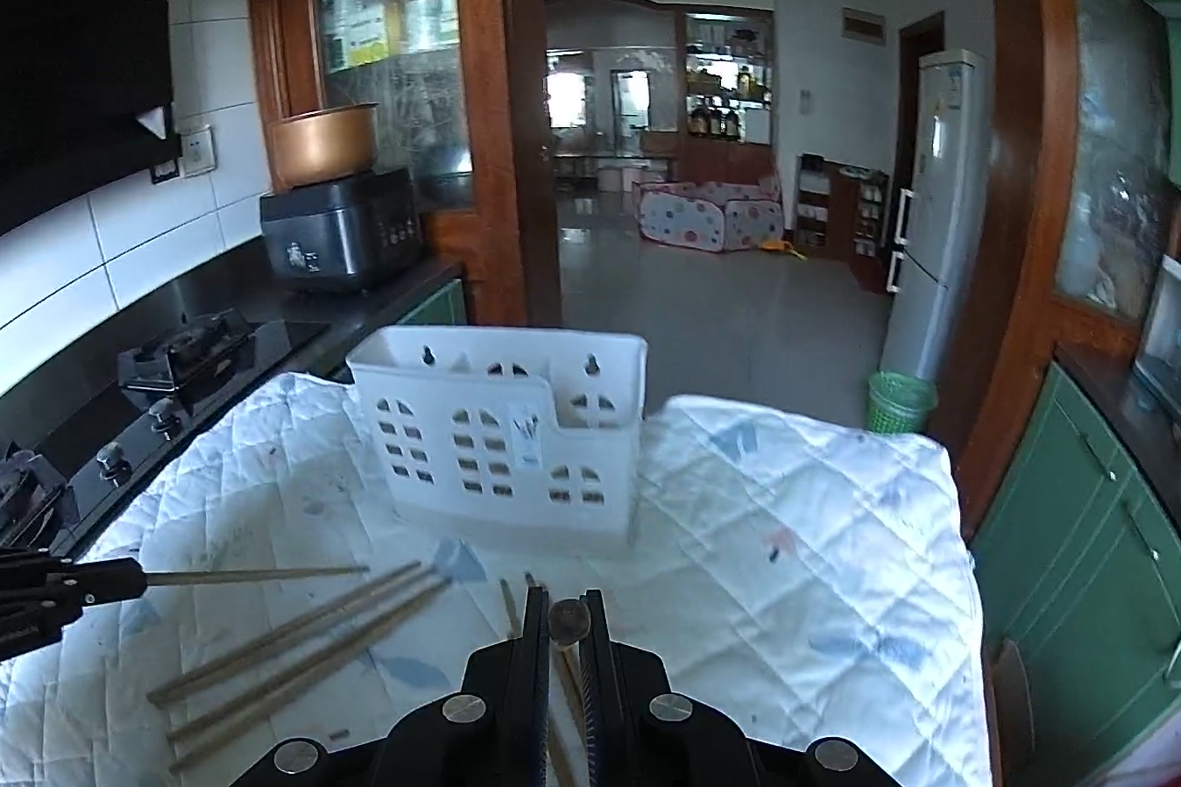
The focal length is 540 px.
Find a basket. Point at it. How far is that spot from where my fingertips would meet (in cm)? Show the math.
Where the fingertips would meet: at (560, 619), depth: about 12.9 cm
Basket: at (506, 437), depth: about 33.7 cm
Forward = object depth - fingertip depth = 33.7 - 12.9 = 20.8 cm
Right of the fingertips: about -3.2 cm
Down from the fingertips: about -5.7 cm
Straight-line distance = sqrt(forward^2 + right^2 + down^2) = sqrt(20.8^2 + (-3.2)^2 + (-5.7)^2) = 21.8 cm
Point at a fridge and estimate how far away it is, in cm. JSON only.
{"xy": [940, 211], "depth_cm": 135.5}
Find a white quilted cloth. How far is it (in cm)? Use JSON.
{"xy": [799, 584], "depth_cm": 34.8}
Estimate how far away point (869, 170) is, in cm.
316.3
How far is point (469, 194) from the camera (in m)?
1.078
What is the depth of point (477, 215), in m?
1.062
